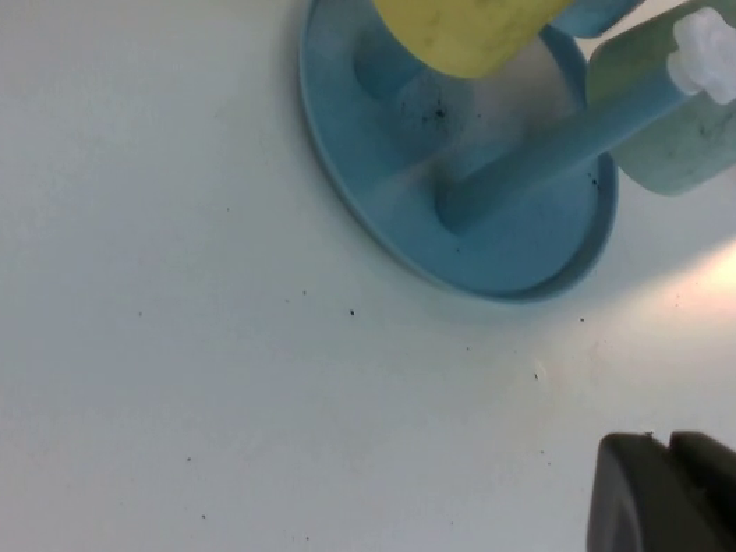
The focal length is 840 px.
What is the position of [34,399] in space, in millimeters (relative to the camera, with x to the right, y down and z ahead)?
(-108, 40, 268)

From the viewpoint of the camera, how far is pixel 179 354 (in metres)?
0.30

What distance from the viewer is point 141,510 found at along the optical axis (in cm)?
27.5

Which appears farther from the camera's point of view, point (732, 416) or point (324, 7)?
point (732, 416)

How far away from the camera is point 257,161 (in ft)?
1.13

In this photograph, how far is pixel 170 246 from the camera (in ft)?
1.02

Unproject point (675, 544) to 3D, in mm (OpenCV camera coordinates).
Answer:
(30, 26, 83)

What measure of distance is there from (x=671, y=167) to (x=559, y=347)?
9.8cm

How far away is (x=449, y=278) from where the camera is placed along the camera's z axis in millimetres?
374

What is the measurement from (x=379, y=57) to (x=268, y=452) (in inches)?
7.03

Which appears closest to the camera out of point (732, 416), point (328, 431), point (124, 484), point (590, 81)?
point (124, 484)

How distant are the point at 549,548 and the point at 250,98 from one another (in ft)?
0.75

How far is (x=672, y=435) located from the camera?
1.397 ft

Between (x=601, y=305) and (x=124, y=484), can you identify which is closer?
(x=124, y=484)

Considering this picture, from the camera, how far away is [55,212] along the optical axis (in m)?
0.29

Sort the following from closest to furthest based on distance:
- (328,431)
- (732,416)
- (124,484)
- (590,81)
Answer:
(124,484) < (328,431) < (590,81) < (732,416)

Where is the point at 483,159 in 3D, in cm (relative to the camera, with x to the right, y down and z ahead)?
(5.6, -5.7, 41.2)

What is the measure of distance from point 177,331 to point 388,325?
9.3cm

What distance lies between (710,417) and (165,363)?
0.977 feet

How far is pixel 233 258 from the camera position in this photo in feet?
1.06

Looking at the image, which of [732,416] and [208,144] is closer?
[208,144]

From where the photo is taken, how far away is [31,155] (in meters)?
0.29
